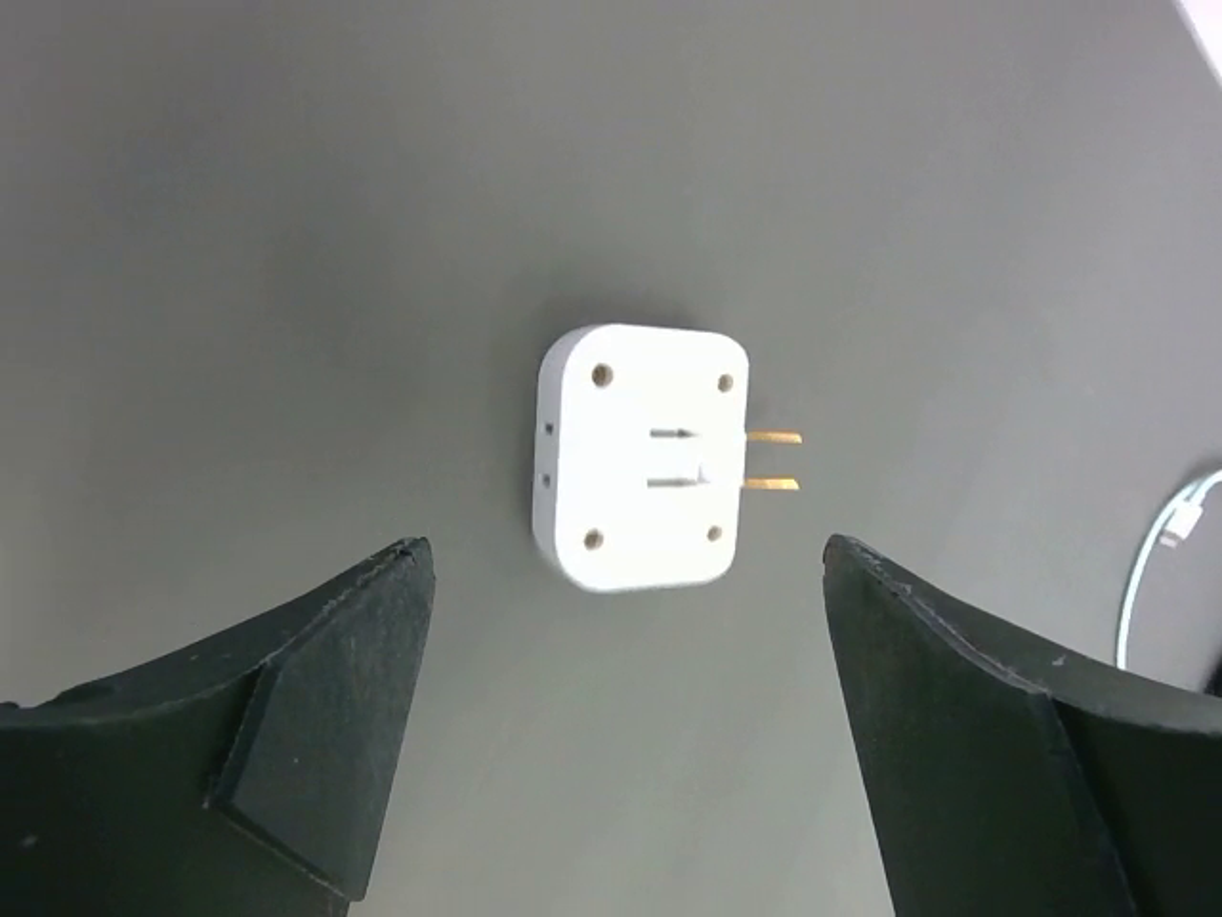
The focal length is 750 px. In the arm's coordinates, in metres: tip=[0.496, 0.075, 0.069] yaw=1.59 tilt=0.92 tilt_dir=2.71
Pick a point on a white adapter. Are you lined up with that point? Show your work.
White adapter: pixel (642, 405)
Where the gripper would land, going straight down: (562, 533)
Offset right in the image ≈ 0.022 m
Offset up in the image ≈ 0.030 m
Image right, in the arm's axes = (cos(yaw), sin(yaw)) = (cos(1.59), sin(1.59)) = (-0.019, 1.000)
Image up, in the arm's axes = (-sin(yaw), cos(yaw)) = (-1.000, -0.019)
Move = offset right · image right + offset up · image up = 0.022 · (-0.019, 1.000) + 0.030 · (-1.000, -0.019) = (-0.030, 0.021) m
Target = tip + move = (0.496, 0.075) + (-0.030, 0.021) = (0.466, 0.096) m
Distance to move = √((-0.030)² + 0.021²) = 0.037 m
Lined up (within 0.02 m)? 0.037 ≥ 0.02, so no
